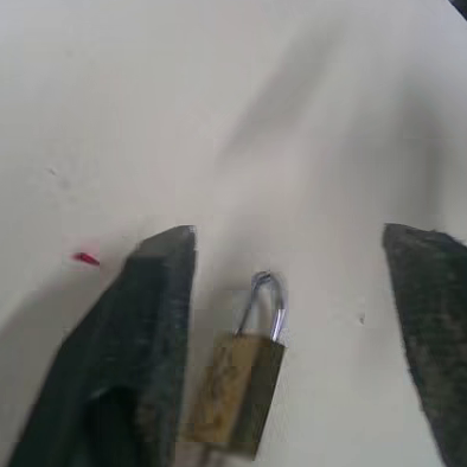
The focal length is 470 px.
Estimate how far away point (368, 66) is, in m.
0.260
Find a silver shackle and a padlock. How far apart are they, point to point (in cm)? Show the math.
Silver shackle: at (266, 279), depth ≈ 13.5 cm
Padlock: at (229, 415), depth ≈ 9.9 cm
Gap across the image ≈ 2.5 cm
Depth gap = 13.5 − 9.9 = 3.6 cm
Straight-line distance = √(gap across the image² + depth gap²) = √(2.5² + 3.6²) = 4.4 cm
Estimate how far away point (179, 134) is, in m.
0.144
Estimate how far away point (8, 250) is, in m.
0.098
